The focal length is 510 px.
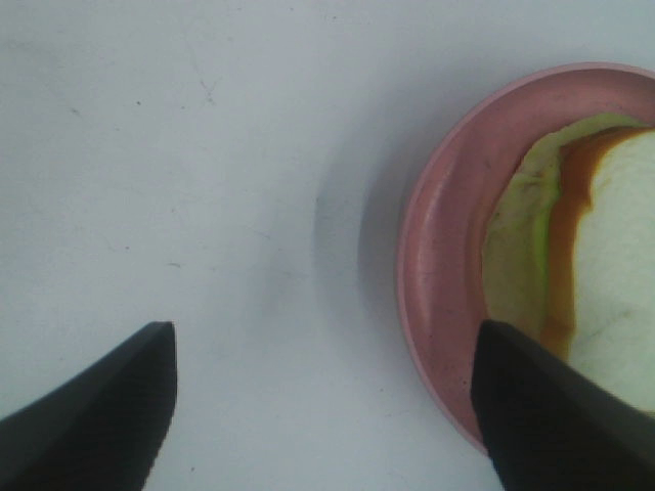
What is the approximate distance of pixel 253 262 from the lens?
0.834ft

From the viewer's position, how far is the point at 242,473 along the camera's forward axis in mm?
251

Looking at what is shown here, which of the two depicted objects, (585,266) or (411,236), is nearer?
(585,266)

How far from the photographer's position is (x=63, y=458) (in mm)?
69

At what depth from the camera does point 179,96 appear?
24.9 cm

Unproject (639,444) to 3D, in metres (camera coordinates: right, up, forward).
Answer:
(0.043, -0.030, 0.071)

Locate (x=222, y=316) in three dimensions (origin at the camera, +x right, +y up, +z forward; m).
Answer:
(-0.051, -0.044, 0.251)

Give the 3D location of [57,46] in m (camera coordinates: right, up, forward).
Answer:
(-0.125, 0.083, 0.239)

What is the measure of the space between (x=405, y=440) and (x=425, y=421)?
0.045 feet

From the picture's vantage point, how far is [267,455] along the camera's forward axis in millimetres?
254

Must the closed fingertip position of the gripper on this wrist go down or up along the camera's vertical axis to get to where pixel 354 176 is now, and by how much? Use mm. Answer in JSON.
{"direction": "up", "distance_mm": 57}

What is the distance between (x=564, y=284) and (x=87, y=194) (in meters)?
0.223

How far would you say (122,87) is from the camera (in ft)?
0.800

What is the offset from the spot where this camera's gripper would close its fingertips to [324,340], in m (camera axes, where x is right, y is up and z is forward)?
(-0.001, -0.027, 0.140)

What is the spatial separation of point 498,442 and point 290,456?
0.565 feet

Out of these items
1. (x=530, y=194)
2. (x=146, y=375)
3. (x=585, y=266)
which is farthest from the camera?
(x=530, y=194)

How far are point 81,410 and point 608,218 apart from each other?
0.746 ft

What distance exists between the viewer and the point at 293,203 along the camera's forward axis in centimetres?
25.8

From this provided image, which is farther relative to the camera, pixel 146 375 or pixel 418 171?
pixel 418 171

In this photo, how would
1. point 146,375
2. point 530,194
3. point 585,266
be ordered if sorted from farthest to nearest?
point 530,194 → point 585,266 → point 146,375

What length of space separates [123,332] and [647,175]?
25.4cm

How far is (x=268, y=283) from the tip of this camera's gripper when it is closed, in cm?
13.8

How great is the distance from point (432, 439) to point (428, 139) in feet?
0.519

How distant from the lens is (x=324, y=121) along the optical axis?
0.860 ft

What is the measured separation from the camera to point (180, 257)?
248 mm

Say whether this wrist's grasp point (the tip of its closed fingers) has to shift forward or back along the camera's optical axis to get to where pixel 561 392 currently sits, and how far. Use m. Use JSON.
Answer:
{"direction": "back", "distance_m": 0.034}

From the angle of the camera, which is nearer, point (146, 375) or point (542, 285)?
point (146, 375)
